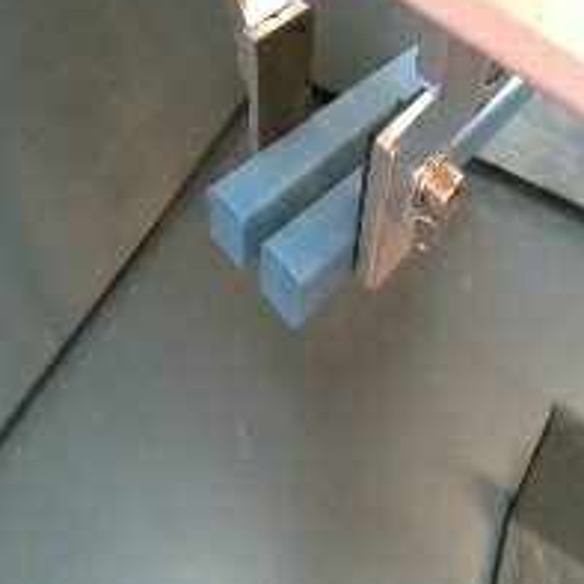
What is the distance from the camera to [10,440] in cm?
21.1

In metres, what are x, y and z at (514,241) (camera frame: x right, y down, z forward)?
(0.127, -0.022, 0.262)

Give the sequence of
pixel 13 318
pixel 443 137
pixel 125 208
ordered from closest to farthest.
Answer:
pixel 443 137 → pixel 13 318 → pixel 125 208

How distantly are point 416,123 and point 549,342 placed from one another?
16.5 centimetres

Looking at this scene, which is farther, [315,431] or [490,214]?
[490,214]

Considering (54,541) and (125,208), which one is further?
(125,208)

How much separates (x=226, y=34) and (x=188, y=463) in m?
0.20

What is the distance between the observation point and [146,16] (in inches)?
10.16

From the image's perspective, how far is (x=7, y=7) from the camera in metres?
0.21

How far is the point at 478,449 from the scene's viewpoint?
0.21 meters

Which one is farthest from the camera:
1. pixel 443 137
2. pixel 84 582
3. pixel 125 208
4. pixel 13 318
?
pixel 125 208

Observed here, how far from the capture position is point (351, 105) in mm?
175

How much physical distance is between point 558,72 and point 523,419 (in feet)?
0.60

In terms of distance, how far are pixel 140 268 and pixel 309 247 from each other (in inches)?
5.72

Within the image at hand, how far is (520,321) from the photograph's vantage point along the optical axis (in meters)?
0.24

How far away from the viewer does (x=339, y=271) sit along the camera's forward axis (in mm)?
142

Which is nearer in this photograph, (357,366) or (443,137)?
(443,137)

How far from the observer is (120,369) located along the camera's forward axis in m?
0.23

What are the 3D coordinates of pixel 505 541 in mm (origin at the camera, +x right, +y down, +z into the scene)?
(87, 76, 187)

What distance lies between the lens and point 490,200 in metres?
0.28

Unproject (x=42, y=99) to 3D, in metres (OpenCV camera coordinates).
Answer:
(-0.119, -0.069, 0.221)

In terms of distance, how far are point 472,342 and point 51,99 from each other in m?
0.23

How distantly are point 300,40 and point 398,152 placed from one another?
0.174ft
